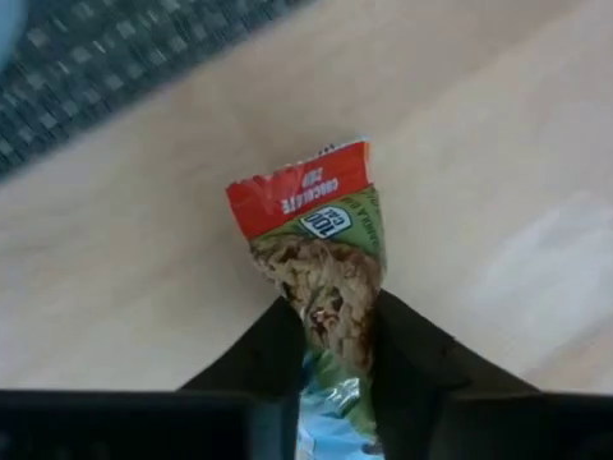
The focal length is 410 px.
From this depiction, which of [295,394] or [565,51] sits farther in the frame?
[565,51]

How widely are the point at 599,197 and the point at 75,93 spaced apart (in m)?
0.141

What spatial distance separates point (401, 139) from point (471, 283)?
48 mm

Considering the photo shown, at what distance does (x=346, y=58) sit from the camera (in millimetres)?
96

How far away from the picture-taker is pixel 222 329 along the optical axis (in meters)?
0.105

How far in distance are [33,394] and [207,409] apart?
0.015m

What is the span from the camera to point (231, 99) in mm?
91

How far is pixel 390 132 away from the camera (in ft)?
0.339

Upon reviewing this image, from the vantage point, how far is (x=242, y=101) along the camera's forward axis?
0.301 feet

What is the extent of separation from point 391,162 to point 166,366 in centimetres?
7.7

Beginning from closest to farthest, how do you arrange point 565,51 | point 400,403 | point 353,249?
point 400,403
point 353,249
point 565,51

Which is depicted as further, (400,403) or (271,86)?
(271,86)

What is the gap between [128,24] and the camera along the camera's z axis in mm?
82

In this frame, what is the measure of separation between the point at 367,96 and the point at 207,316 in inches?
2.62

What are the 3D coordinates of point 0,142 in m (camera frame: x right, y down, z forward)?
(-0.063, -0.018, 0.081)

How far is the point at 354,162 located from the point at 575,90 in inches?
2.67

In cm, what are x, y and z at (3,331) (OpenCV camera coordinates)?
(-7.1, 2.4, 9.1)

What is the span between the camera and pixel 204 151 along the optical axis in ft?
0.303

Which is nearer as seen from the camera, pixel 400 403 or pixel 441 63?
pixel 400 403

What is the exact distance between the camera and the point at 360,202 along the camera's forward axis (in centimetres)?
9.2

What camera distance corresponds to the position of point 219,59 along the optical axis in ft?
0.290

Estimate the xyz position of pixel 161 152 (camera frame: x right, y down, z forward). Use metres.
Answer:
(-0.032, -0.017, 0.090)

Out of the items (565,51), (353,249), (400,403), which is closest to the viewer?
(400,403)
